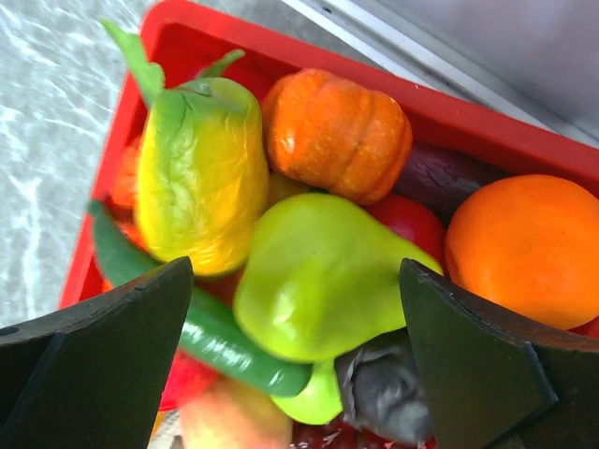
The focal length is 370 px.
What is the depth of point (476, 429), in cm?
8.0
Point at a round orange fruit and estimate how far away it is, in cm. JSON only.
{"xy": [522, 240], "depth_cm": 15.4}
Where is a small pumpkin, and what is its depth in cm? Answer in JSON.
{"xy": [338, 135], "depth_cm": 16.2}
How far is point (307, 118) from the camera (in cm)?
16.4
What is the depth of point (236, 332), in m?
0.17
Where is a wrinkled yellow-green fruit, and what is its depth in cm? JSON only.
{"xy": [202, 178], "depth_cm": 15.3}
